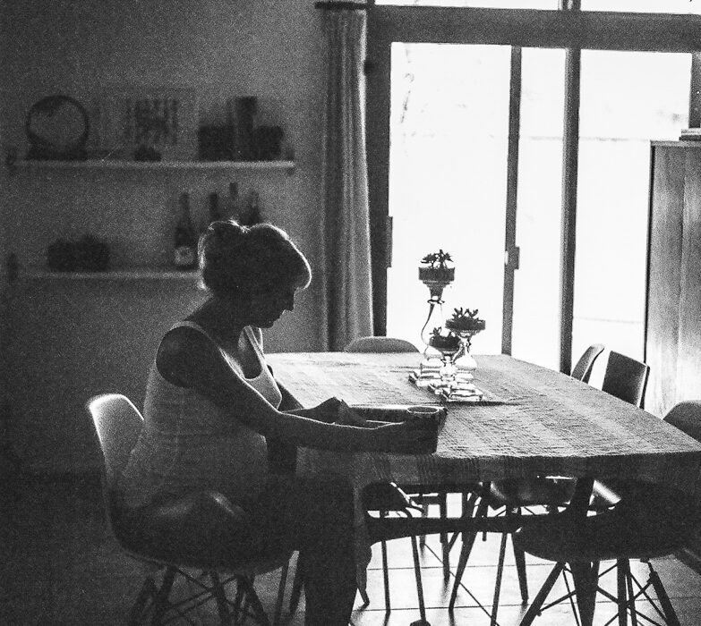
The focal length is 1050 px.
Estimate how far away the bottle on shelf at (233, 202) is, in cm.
505.9
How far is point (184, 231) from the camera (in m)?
4.969
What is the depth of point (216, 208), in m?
4.992
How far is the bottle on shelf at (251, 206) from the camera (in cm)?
501.2
